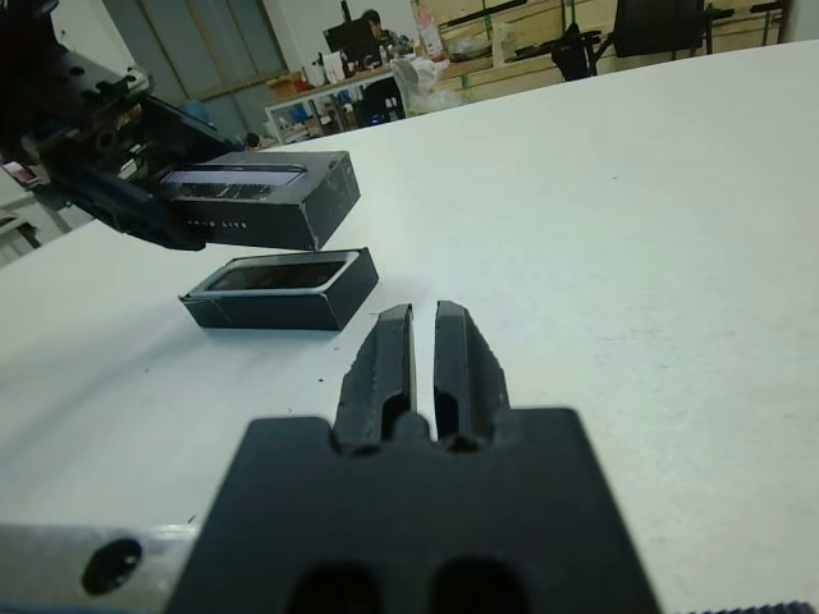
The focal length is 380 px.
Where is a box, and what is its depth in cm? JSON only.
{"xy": [283, 291], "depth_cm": 19.2}
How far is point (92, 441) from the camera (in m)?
0.171
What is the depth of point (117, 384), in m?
0.205
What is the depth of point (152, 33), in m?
3.369
